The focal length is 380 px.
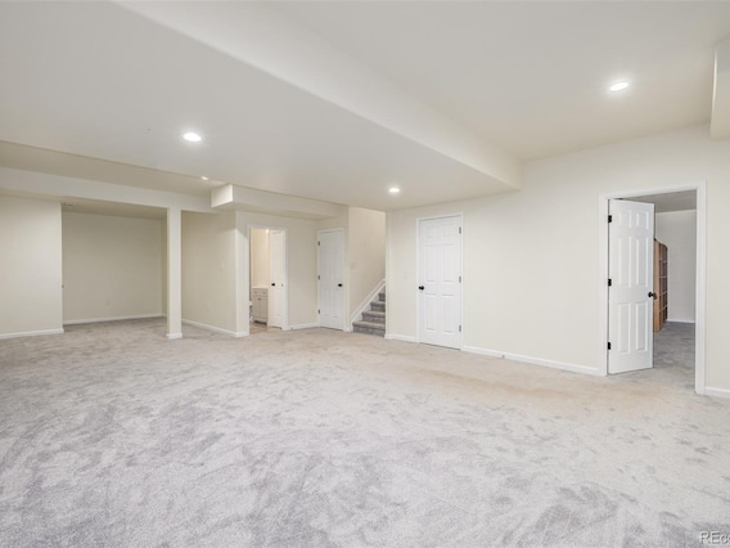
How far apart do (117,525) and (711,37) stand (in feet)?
13.6

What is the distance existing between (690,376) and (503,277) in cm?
224

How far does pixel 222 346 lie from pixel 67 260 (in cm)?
486

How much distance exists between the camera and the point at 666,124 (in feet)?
11.6

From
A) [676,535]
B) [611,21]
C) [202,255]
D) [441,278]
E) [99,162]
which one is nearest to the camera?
[676,535]

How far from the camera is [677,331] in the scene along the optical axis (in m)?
7.23

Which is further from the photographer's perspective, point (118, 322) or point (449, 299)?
point (118, 322)

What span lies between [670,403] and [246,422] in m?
3.65

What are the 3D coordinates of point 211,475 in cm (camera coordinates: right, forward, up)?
(-89, 221, -117)

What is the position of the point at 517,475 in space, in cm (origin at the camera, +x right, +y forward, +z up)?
(88, 217, -116)

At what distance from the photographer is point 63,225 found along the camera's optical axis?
26.3 ft

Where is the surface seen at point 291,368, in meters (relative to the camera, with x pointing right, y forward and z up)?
(-0.88, 4.53, -1.13)

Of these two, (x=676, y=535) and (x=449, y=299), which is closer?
(x=676, y=535)

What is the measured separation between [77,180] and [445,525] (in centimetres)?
657

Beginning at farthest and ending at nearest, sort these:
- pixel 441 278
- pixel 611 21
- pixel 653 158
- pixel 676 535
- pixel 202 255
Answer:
pixel 202 255 → pixel 441 278 → pixel 653 158 → pixel 611 21 → pixel 676 535

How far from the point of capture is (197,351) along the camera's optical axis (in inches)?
216

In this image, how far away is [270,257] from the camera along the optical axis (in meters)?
8.11

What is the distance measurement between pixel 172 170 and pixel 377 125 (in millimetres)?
2471

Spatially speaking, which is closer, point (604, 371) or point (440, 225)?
point (604, 371)

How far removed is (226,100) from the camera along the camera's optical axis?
2401 millimetres

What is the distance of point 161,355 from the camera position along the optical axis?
5255 millimetres

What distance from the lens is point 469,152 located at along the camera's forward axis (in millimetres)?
3762

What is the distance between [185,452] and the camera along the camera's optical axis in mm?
2489
